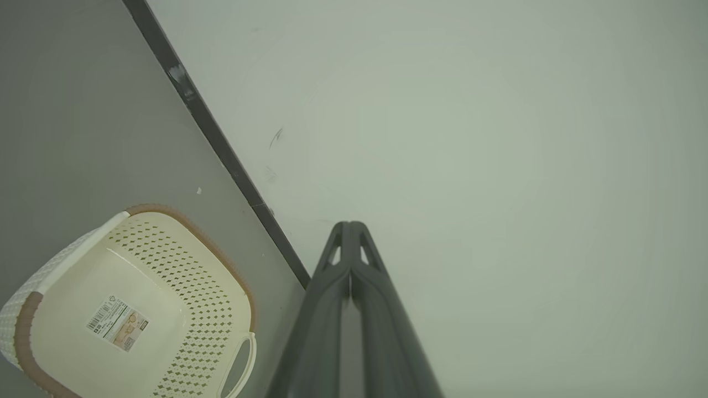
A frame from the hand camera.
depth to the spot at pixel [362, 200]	648 millimetres
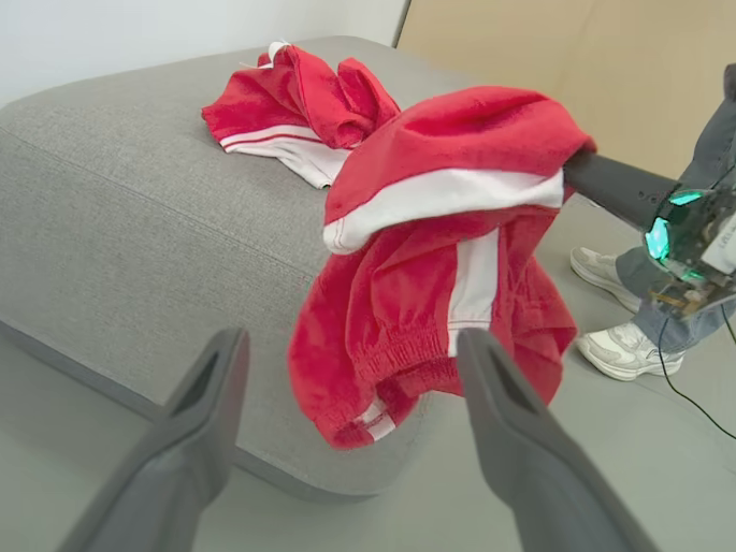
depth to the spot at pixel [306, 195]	481 millimetres
